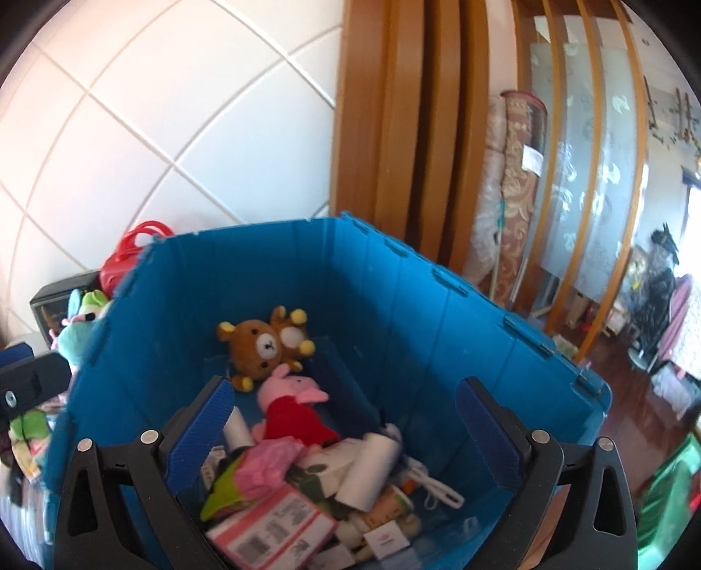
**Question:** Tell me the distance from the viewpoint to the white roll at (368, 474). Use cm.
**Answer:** 27.2

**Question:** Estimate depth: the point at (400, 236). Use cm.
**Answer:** 71.9

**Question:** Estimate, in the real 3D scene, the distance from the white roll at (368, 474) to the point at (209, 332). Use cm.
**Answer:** 42.4

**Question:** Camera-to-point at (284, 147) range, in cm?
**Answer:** 61.7

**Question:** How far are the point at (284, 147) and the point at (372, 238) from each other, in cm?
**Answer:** 40.6

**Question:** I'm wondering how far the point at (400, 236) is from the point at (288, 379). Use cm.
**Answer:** 48.7

